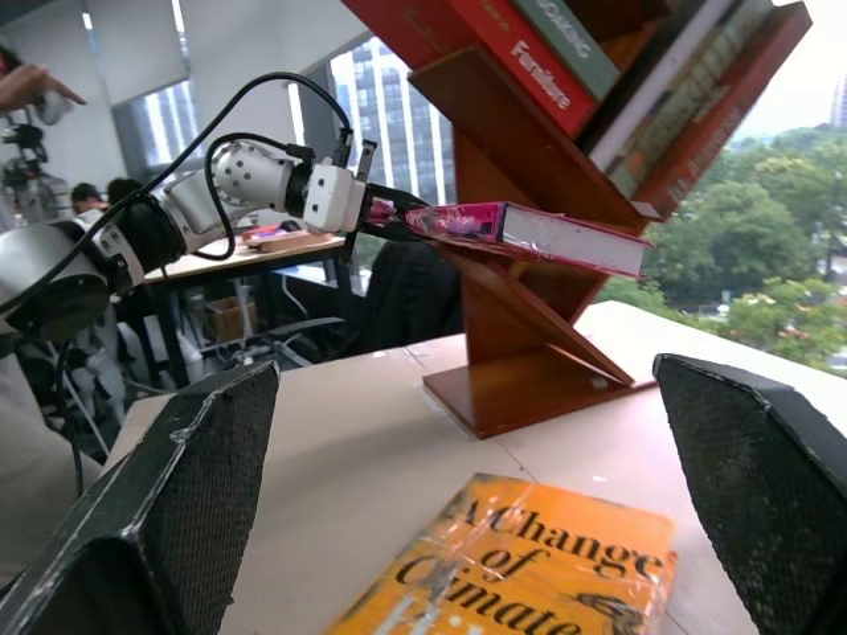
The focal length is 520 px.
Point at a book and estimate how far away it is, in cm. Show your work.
Pixel: (692, 152)
Edges: (711, 94), (742, 118)
Size in the image = √((742 - 711)² + (118 - 94)²) = 39 px
Physical size ≈ 3.3 cm
Depth = focal length · physical size / size in the image = 520 · 3.3 / 39 = 44.0 cm
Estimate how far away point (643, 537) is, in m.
0.32
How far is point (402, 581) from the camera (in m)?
0.31
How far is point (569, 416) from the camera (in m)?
0.52
